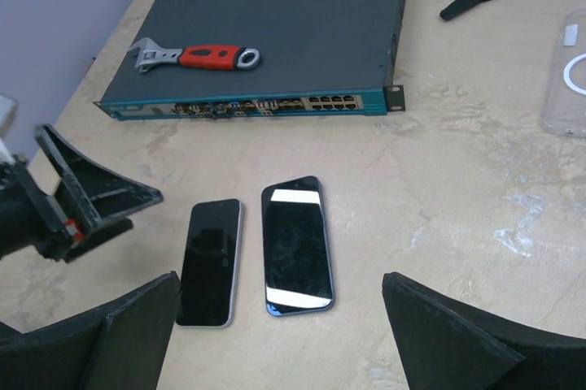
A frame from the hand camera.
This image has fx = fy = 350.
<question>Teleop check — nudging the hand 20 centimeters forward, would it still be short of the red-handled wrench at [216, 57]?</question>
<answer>Yes</answer>
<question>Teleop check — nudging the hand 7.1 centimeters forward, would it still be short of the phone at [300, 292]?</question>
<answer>Yes</answer>
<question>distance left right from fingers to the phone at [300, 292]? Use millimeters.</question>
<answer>right by 16</answer>
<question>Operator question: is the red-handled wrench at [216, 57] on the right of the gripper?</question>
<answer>No</answer>
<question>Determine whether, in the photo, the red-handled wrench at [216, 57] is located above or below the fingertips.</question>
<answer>Above</answer>
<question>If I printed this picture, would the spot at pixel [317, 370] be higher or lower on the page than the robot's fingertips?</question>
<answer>Lower</answer>
